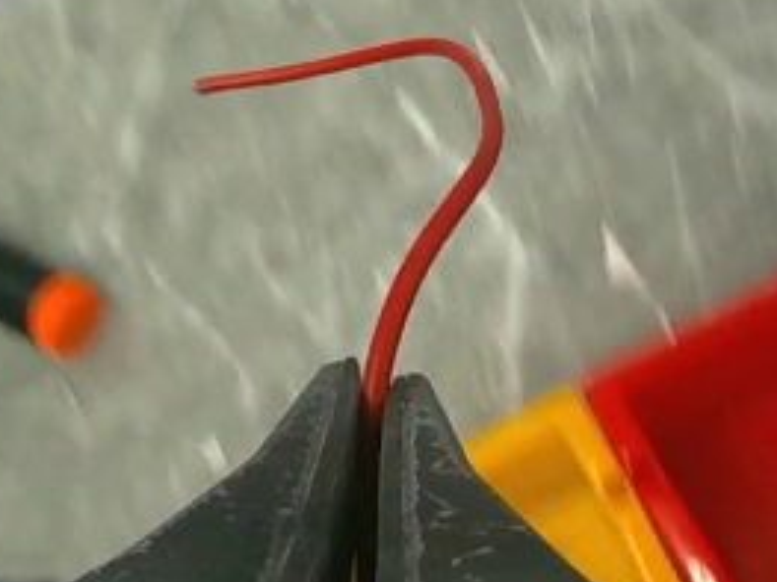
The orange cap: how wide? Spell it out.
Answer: Three centimetres
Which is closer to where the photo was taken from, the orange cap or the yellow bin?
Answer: The yellow bin
